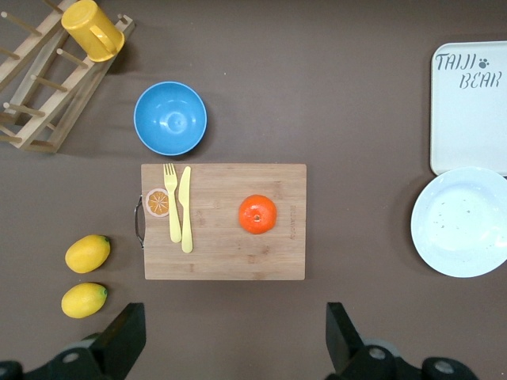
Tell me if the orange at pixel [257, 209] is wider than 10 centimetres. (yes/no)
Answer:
No.
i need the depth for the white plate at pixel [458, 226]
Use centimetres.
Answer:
63.2 centimetres.
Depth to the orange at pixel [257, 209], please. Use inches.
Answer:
22.0 inches.
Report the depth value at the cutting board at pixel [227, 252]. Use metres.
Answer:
0.621 metres.
